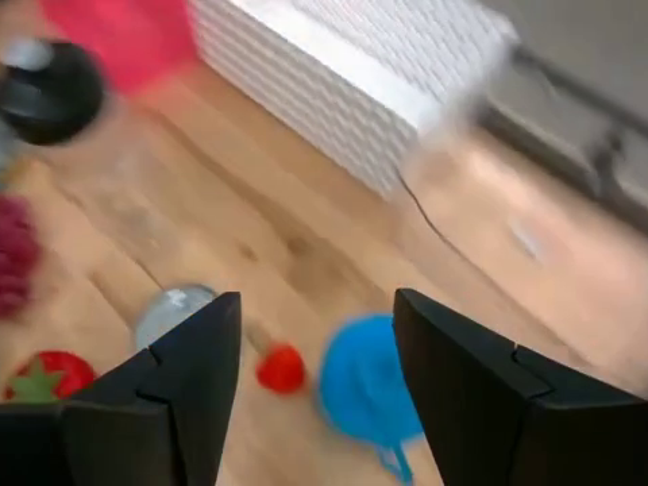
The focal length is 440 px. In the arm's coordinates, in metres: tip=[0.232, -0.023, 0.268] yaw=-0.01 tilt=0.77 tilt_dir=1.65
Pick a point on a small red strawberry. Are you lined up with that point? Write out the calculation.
Small red strawberry: at (54, 373)
Spot straight below the gripper: (328, 394)
Offset right in the picture ~ -0.206 m
Offset up in the picture ~ 0.011 m
Picture right, in the arm's axes = (cos(yaw), sin(yaw)) = (cos(-0.01), sin(-0.01)) = (1.000, -0.010)
Picture up, in the arm's axes = (-sin(yaw), cos(yaw)) = (0.010, 1.000)
Move = offset right * picture right + offset up * picture up = -0.206 * (1.000, -0.010) + 0.011 * (0.010, 1.000) = (-0.206, 0.013) m
Goal = tip + move = (0.232, -0.023) + (-0.206, 0.013) = (0.026, -0.010) m
Length of the move = sqrt((-0.206)**2 + 0.013**2) = 0.206 m
Lined up (within 0.02 m)? 0.206 >= 0.02, so no
